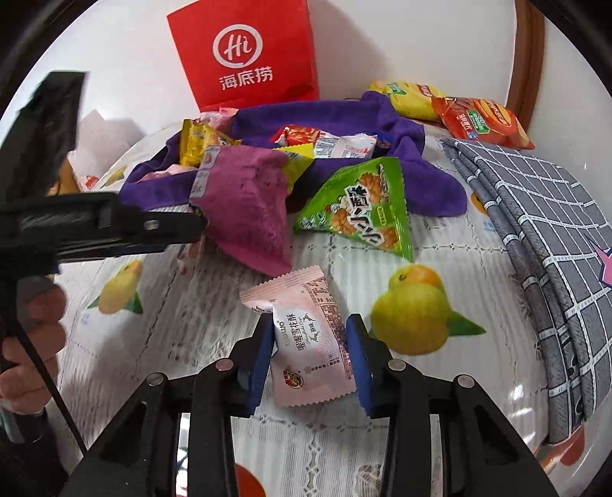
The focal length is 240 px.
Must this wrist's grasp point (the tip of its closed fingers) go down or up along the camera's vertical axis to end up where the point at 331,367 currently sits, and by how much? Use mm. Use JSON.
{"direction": "down", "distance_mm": 18}

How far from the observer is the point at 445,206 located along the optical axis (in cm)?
17.5

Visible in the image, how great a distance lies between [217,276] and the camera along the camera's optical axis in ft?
0.539

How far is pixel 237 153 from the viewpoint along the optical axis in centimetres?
14.6

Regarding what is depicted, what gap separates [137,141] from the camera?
49.6cm

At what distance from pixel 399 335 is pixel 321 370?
0.050 meters

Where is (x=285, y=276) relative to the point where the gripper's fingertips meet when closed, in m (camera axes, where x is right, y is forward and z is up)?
(-0.017, 0.021, 0.026)

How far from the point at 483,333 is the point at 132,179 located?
1.274ft

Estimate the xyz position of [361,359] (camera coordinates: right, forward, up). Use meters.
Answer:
(0.019, 0.082, -0.037)

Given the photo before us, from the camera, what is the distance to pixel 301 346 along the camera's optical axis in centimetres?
11.5

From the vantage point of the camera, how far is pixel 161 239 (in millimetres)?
110

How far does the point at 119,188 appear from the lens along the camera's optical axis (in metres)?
0.296

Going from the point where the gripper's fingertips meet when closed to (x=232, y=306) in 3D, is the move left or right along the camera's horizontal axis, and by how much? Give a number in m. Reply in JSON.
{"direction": "left", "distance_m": 0.053}

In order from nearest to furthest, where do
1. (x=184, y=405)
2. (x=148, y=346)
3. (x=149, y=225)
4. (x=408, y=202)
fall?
(x=184, y=405) → (x=149, y=225) → (x=148, y=346) → (x=408, y=202)

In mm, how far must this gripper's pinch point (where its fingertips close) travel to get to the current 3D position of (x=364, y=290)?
41

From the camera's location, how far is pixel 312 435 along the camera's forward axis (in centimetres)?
9.5

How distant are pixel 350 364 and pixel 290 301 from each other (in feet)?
0.156

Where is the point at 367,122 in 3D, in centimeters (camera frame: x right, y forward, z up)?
(8.0, 29.0, 19.8)

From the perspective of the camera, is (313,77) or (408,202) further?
(313,77)

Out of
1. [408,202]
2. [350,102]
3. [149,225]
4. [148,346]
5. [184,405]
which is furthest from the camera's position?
[350,102]

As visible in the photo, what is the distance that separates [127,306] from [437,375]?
23.2cm

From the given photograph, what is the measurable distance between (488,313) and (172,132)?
642 mm

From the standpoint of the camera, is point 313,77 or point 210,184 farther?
point 313,77

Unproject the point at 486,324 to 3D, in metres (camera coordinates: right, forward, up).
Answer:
(0.116, 0.119, -0.042)

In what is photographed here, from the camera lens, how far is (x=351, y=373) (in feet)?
0.361

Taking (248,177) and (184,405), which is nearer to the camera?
(184,405)

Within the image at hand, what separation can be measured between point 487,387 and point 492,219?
0.487ft
